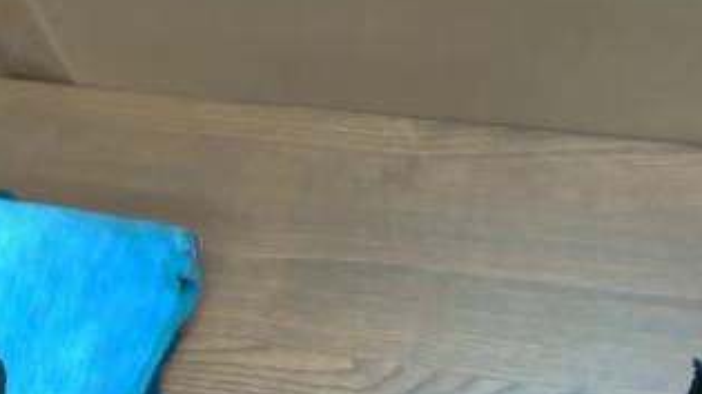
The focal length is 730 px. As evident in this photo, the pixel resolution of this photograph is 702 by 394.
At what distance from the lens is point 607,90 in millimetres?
659

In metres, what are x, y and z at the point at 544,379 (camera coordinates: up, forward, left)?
(-0.147, 0.603, -0.157)

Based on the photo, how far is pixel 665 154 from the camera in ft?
2.303

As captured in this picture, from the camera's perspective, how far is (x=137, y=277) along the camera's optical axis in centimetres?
56.2

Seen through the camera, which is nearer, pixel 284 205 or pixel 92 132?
pixel 284 205

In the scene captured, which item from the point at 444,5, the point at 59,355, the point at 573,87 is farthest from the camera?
the point at 573,87

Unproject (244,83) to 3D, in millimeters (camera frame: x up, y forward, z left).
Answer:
(117, 736, 110)

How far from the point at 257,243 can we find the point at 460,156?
214 millimetres

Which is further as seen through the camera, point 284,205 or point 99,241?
point 284,205

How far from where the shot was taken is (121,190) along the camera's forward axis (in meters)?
0.720

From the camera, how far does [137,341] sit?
1.798ft

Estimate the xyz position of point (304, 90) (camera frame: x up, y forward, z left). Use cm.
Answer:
(11.0, 73.2, 4.8)

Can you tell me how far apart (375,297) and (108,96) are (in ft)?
1.218

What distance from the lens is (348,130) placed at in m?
0.739

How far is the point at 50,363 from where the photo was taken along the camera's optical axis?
54.7 centimetres

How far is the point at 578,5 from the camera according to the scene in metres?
0.574

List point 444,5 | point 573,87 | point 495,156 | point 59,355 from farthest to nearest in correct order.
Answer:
point 495,156, point 573,87, point 444,5, point 59,355

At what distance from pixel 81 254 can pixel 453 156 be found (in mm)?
354

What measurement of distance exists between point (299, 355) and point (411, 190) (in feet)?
0.615

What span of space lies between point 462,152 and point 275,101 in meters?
0.201

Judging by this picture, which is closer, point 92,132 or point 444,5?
point 444,5

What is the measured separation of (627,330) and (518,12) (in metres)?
0.282

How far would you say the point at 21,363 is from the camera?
549 mm
